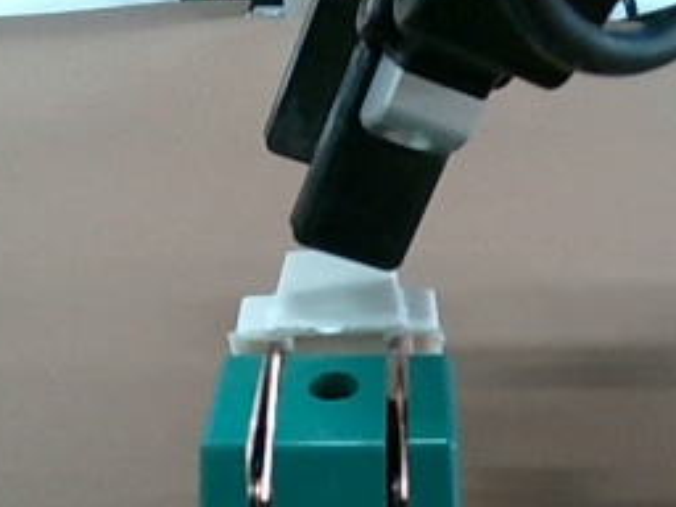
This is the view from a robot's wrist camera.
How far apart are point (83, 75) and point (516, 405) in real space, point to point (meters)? 0.31
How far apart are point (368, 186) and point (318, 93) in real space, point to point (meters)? 0.04
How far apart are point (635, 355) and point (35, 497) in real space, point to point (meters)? 0.15
